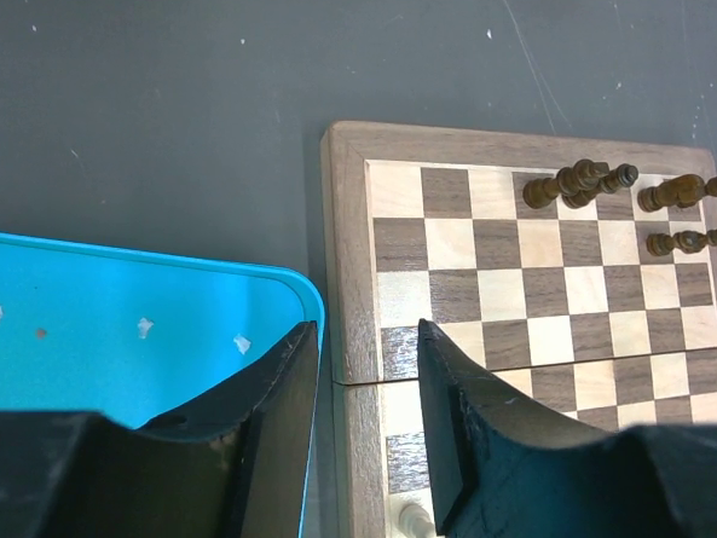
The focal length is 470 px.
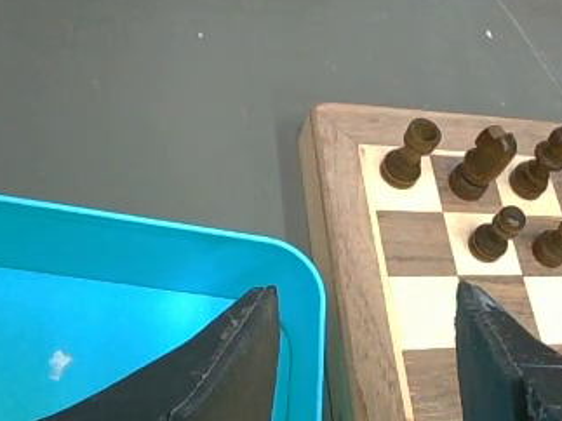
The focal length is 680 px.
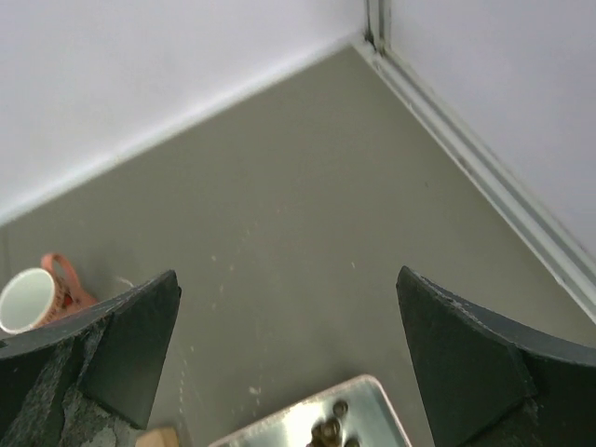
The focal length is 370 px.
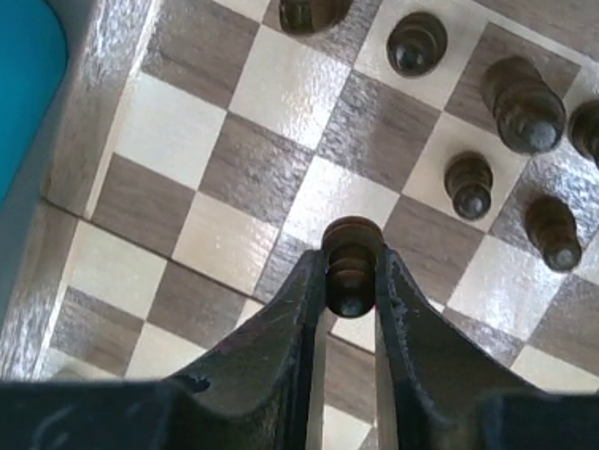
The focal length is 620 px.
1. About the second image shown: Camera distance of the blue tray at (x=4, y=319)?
Around 24.9 centimetres.
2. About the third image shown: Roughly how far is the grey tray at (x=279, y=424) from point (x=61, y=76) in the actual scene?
Around 47.0 centimetres.
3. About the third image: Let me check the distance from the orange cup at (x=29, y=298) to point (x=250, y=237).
Around 25.6 centimetres.
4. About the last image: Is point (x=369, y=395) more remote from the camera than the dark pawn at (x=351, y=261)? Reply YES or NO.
YES.
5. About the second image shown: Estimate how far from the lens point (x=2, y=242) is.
Around 23.7 centimetres.
